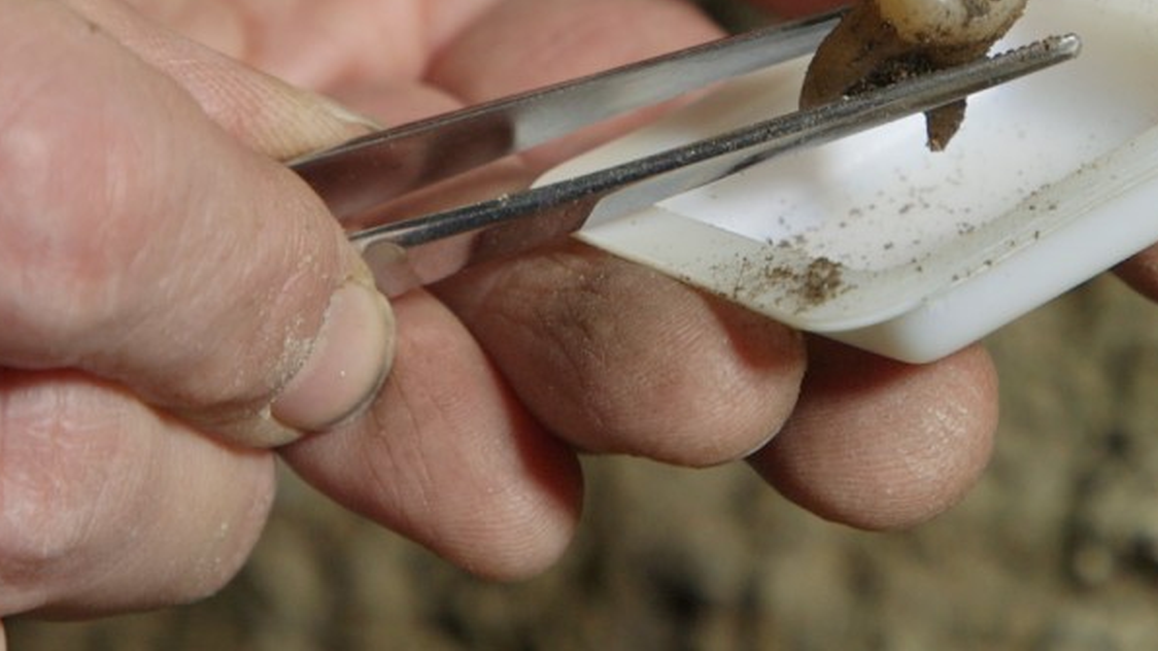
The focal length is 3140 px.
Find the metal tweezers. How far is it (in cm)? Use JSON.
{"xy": [614, 183], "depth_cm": 20.4}
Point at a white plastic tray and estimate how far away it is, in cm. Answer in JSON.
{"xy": [993, 181], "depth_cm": 23.0}
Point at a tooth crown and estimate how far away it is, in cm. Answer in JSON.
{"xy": [933, 4], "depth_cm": 21.2}
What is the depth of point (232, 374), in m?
0.204
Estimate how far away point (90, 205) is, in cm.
19.0
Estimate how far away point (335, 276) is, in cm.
20.7
